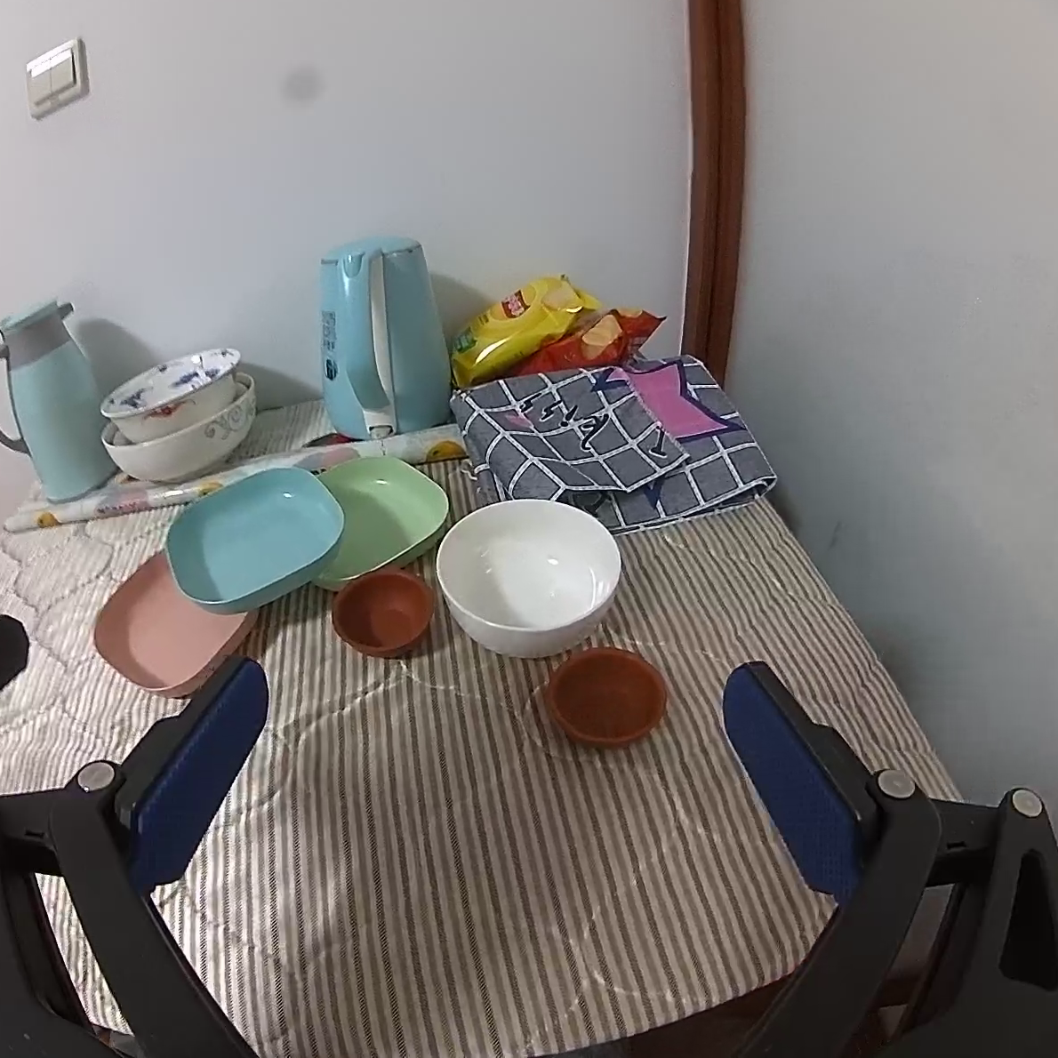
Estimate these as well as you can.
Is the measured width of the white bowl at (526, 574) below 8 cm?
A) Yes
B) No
B
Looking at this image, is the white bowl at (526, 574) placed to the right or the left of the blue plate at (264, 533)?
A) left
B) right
B
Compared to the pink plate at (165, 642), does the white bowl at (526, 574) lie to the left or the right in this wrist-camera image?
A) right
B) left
A
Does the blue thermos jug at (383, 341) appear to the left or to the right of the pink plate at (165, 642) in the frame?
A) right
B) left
A
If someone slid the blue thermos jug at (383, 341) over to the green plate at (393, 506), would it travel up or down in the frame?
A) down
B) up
A
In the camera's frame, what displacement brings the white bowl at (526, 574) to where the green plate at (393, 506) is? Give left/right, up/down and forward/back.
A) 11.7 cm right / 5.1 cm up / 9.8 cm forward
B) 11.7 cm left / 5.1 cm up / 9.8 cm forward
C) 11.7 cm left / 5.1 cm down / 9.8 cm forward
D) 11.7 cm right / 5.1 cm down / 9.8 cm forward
B
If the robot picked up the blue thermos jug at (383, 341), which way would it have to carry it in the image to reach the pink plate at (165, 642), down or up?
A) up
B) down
B
